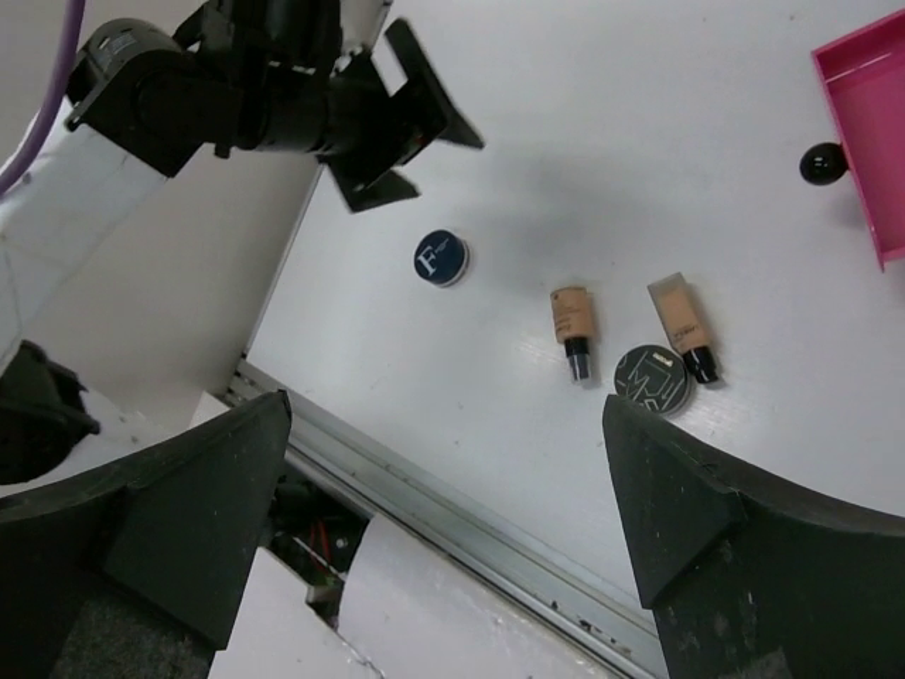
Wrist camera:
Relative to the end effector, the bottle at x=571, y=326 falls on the right.
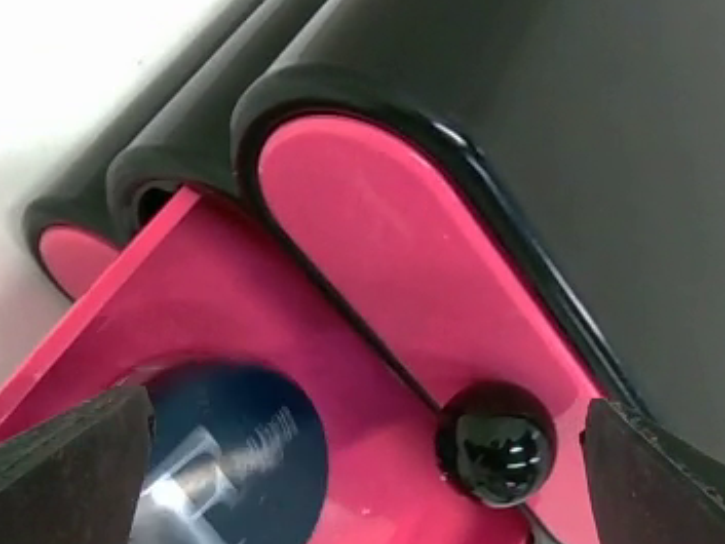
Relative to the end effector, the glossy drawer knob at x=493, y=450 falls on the right.
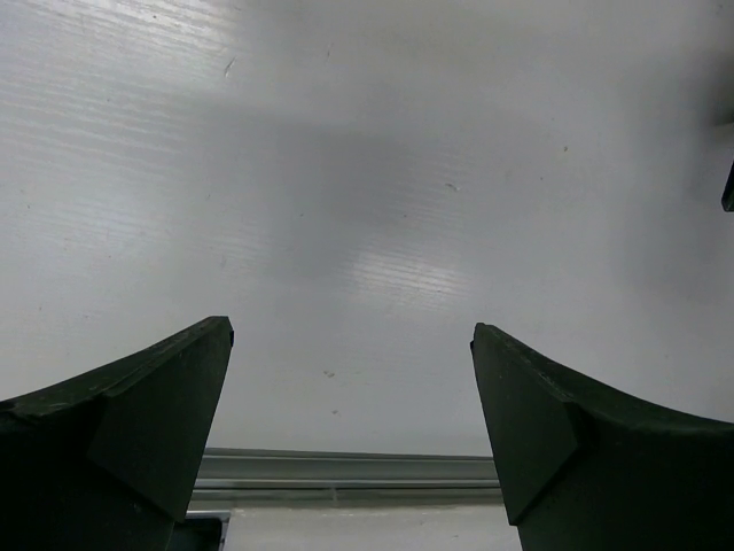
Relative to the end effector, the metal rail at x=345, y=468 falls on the left.
